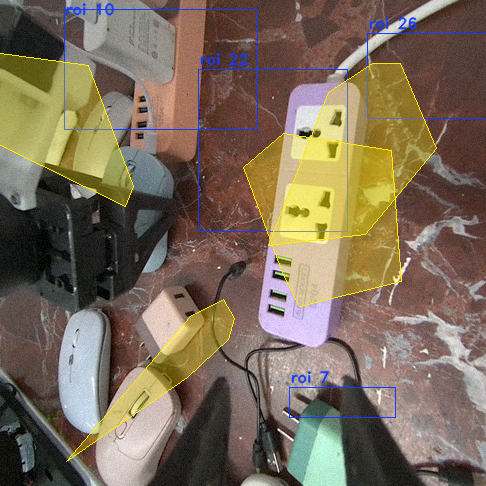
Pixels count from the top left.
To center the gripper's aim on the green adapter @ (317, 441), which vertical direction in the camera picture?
down
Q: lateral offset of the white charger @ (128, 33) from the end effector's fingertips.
0.113 m left
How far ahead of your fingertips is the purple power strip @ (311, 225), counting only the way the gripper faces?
0.113 m
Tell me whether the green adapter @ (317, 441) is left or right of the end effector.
right
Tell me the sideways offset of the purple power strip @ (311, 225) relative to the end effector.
0.017 m right
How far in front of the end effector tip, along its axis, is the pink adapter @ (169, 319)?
0.123 m
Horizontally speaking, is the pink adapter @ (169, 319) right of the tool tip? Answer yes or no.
no
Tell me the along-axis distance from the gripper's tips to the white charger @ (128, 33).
0.187 m
